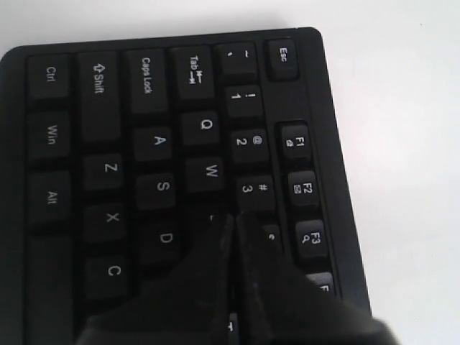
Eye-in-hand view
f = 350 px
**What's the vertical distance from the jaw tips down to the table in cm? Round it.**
3cm

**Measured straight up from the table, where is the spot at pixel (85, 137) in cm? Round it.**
2cm

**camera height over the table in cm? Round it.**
16cm

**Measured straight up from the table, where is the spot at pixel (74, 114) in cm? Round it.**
2cm

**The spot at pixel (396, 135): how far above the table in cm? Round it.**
0cm

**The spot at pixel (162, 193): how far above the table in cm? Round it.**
2cm

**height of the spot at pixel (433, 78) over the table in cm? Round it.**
0cm

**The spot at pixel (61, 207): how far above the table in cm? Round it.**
2cm

